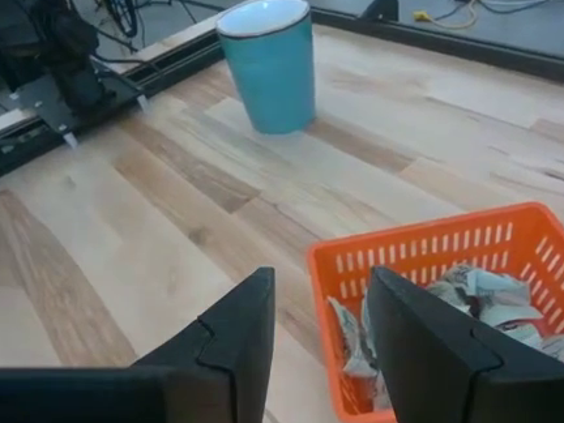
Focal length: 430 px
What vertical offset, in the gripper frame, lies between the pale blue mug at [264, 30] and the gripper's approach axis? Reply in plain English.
Looks like 7.4 centimeters up.
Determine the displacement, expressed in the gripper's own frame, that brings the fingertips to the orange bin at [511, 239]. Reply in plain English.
It's 14.0 centimeters to the right, 6.0 centimeters down and 15.9 centimeters forward.
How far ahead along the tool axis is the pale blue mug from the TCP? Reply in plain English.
About 33.2 centimeters, forward only.
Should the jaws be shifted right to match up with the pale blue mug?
No.
